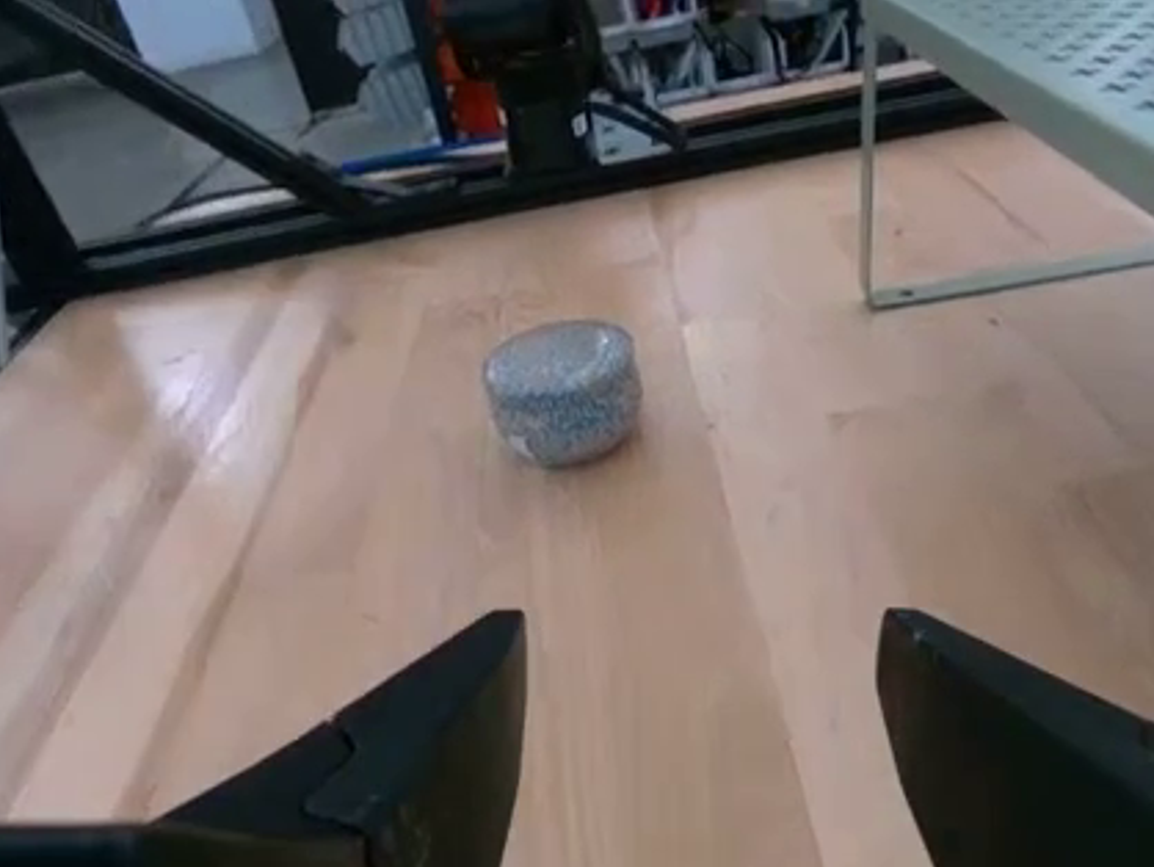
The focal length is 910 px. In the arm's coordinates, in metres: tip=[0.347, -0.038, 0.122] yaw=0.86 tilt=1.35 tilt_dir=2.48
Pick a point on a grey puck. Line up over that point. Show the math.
Grey puck: at (561, 396)
Going straight down, the gripper lands: below the image
Gap right in the image: about -0.045 m
Gap up in the image: about 0.218 m
Image right, in the arm's axes = (cos(yaw), sin(yaw)) = (cos(0.86), sin(0.86)) = (0.652, 0.758)
Image up, in the arm's axes = (-sin(yaw), cos(yaw)) = (-0.758, 0.652)
Move = gap right * image right + gap up * image up = -0.045 * (0.652, 0.758) + 0.218 * (-0.758, 0.652) = (-0.195, 0.108) m
Target = tip + move = (0.347, -0.038) + (-0.195, 0.108) = (0.152, 0.070) m
Distance to move = sqrt((-0.195)^2 + 0.108^2) = 0.223 m
Lined up before the move (within 0.02 m)? 0.223 >= 0.02, so no
